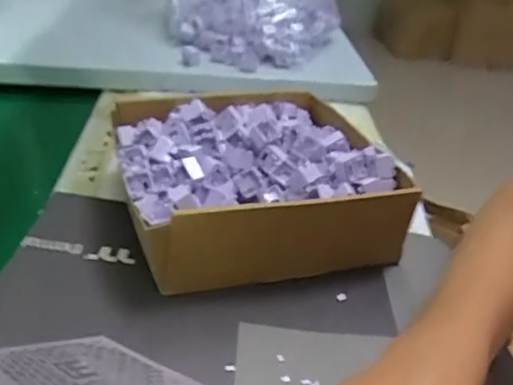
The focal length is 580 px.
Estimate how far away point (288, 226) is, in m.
0.454
